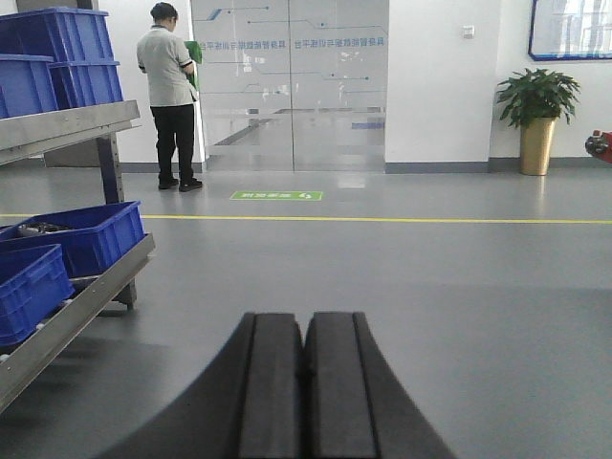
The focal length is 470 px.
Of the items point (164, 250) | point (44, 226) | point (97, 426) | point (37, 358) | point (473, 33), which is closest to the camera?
point (37, 358)

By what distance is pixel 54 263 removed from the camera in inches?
54.46

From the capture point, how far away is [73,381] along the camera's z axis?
5.268 ft

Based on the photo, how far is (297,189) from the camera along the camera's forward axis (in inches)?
156.14

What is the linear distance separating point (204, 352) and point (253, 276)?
2.119ft

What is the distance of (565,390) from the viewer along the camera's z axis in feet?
4.87

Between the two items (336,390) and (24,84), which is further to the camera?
(24,84)

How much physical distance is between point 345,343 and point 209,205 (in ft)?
11.70

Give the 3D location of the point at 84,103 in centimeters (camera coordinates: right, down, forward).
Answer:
(-66.7, -32.9, 149.8)

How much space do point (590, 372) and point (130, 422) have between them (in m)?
1.47

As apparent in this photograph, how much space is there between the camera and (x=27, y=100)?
1.24m

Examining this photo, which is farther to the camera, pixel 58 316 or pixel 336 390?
pixel 58 316

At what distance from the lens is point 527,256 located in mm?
2480

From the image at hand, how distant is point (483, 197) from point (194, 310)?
2450 mm

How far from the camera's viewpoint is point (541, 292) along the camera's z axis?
2107 mm

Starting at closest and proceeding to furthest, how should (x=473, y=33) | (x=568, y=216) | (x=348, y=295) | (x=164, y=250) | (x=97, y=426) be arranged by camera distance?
1. (x=97, y=426)
2. (x=348, y=295)
3. (x=164, y=250)
4. (x=568, y=216)
5. (x=473, y=33)

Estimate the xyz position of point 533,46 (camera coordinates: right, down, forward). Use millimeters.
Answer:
(2096, -1431, 4212)

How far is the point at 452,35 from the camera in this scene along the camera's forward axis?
4.08 metres

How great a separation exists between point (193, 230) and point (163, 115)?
129.9 cm

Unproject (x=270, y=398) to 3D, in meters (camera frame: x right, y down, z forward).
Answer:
(-0.005, 0.034, 0.085)

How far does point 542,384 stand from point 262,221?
199.8cm

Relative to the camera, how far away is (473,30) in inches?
159.50

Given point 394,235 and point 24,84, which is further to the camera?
point 394,235
